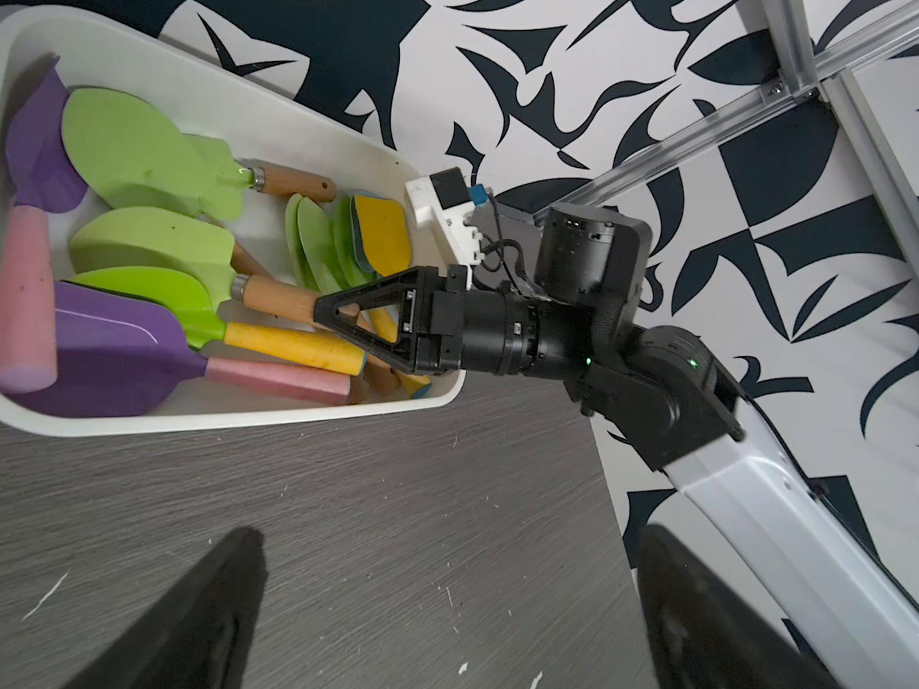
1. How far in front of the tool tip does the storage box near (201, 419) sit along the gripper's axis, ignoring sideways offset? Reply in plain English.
I'd say 13.8 centimetres.
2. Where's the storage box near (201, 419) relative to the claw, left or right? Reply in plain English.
That's left.
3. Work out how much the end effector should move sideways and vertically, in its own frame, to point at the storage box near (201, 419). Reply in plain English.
The gripper should go 13.7 centimetres to the left and 8.5 centimetres down.
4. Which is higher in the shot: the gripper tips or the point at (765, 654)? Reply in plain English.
The gripper tips are higher in the shot.
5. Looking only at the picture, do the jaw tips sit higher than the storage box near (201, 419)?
No.
